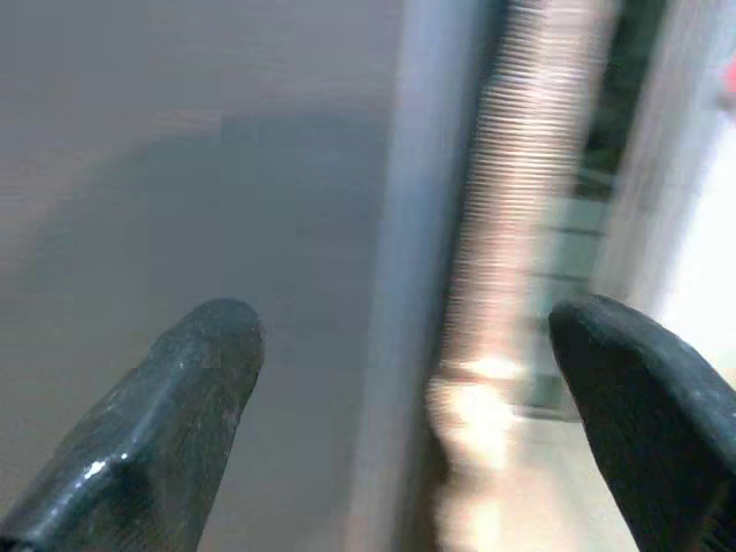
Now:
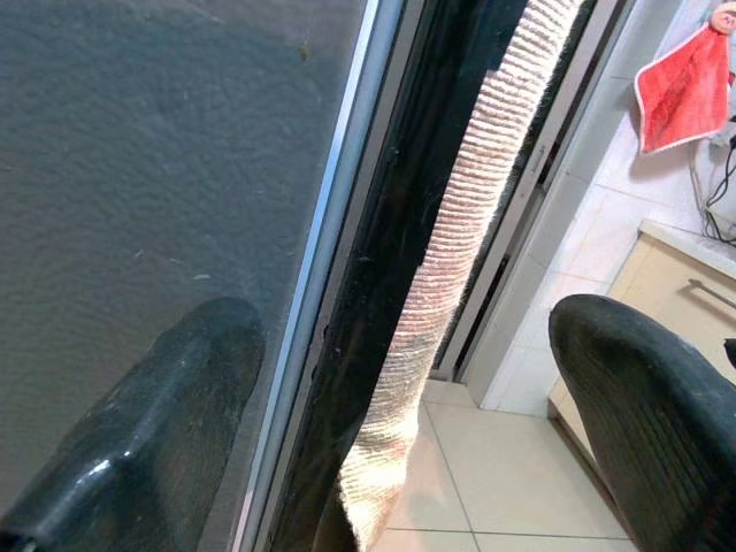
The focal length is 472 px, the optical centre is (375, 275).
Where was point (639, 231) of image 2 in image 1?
out of view
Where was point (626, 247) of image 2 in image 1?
out of view
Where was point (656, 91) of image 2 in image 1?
out of view
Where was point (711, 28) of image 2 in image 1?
out of view
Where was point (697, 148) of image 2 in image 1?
out of view
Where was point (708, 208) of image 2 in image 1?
out of view
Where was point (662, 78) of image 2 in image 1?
out of view
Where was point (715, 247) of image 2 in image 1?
out of view
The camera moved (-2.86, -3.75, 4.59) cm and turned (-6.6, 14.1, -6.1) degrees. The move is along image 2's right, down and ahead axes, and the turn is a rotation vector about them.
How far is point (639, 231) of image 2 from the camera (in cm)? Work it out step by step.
Match in image 1: out of view, so can't triangulate
Depth ~ 120.4 cm
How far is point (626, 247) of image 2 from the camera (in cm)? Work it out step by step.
Match in image 1: out of view, so can't triangulate
Depth ~ 122.6 cm
